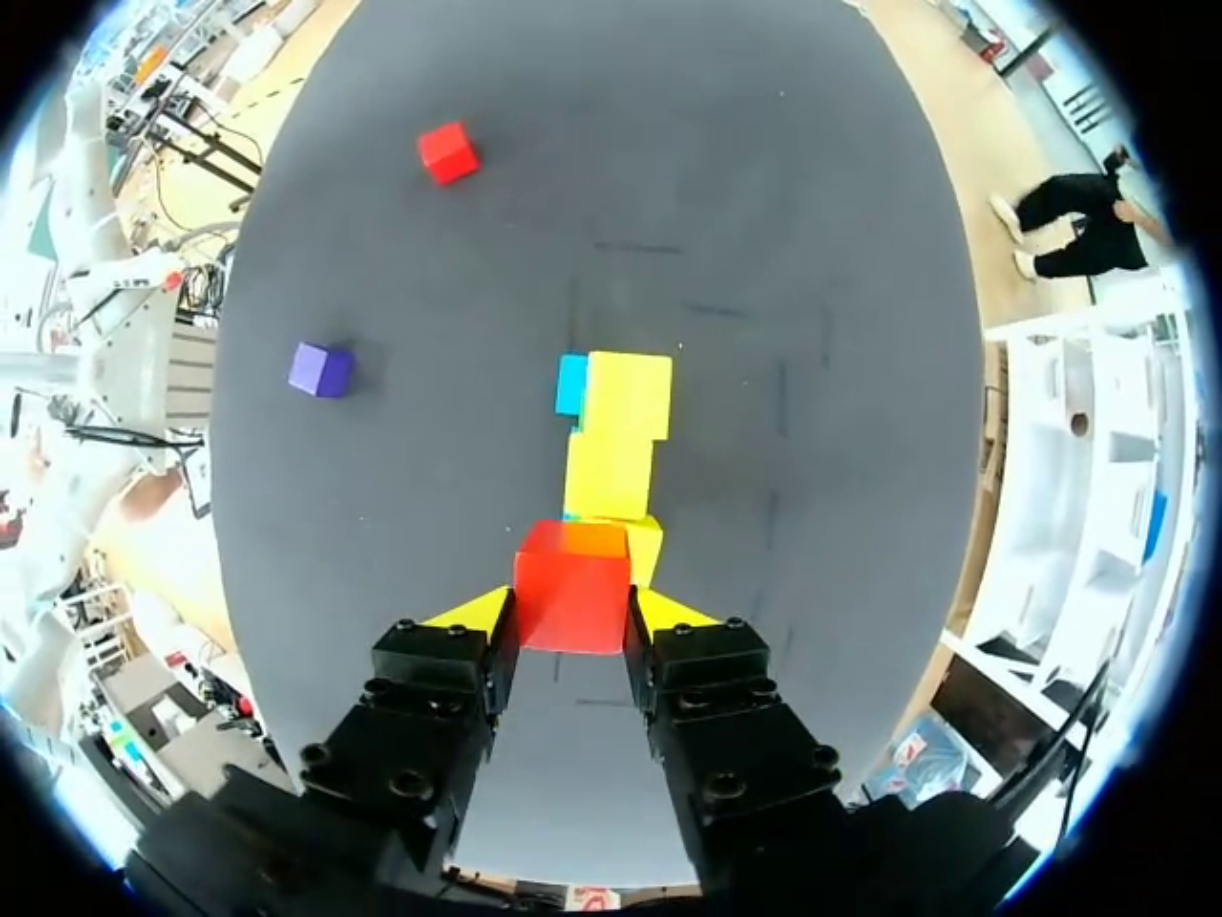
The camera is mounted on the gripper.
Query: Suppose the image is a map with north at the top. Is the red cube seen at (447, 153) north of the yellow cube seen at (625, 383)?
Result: yes
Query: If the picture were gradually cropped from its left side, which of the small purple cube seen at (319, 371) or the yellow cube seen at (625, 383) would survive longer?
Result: the yellow cube
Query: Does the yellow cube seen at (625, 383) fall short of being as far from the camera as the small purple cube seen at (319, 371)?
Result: yes
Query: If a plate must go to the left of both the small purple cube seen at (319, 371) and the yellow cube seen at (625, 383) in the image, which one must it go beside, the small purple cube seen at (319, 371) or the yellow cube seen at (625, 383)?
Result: the small purple cube
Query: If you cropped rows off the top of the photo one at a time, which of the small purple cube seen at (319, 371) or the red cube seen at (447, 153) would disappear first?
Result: the red cube
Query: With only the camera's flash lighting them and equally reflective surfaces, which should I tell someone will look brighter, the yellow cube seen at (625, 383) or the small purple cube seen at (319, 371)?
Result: the yellow cube
